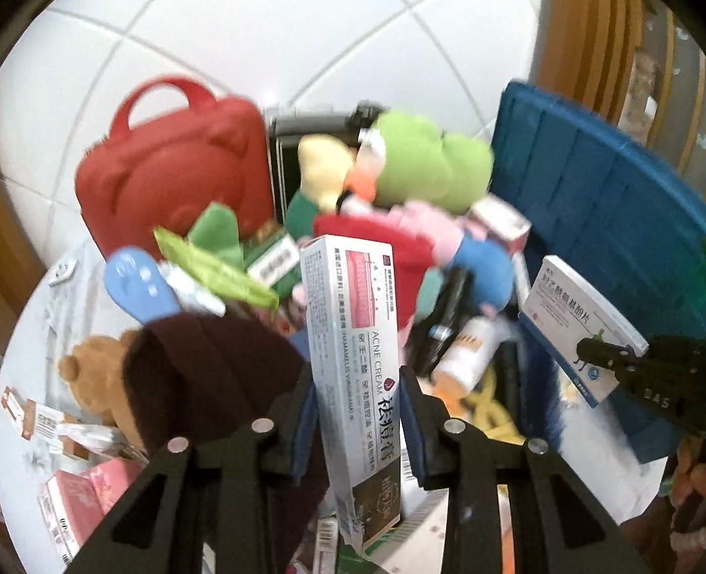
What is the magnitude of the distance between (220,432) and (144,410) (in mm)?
55

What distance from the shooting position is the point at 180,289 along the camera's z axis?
217 mm

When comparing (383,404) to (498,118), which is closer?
(383,404)

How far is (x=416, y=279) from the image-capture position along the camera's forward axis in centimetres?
23.5

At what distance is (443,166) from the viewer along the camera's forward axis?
0.346 metres

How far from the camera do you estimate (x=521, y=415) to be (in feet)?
0.838

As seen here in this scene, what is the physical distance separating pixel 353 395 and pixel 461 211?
363mm

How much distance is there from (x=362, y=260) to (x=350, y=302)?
1.7 cm

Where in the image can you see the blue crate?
[624,219]

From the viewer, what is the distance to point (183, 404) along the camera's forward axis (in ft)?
0.507

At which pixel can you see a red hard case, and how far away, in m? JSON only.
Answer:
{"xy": [172, 172], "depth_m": 0.289}

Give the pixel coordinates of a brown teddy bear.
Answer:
[94,376]

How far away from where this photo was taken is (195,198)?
0.327 metres

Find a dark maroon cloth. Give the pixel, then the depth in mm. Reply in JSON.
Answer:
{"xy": [207, 379], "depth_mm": 167}

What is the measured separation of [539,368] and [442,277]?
0.179m

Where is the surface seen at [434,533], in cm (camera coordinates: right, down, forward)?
(6.0, 18.0, 14.4)

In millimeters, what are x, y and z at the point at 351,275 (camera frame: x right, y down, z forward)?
(0, -4, 102)

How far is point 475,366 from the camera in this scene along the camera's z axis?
26.0cm

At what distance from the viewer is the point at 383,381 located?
0.358 ft

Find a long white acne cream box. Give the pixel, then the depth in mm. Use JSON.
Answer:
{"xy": [351, 357], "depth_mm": 100}

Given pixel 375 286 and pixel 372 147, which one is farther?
pixel 372 147

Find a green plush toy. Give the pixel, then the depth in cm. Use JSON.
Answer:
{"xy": [426, 162], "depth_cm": 33.6}

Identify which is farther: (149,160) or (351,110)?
(351,110)
